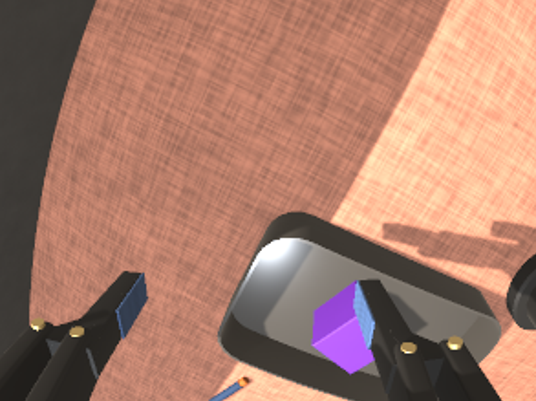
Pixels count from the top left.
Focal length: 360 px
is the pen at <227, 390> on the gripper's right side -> no
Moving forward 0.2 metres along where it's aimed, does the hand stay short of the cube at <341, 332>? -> no
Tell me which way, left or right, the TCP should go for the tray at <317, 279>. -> right
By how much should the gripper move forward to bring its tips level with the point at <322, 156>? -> 14.8 centimetres
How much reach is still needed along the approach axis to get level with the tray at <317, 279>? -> 15.2 centimetres
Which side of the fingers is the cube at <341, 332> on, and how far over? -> 6.0 centimetres right
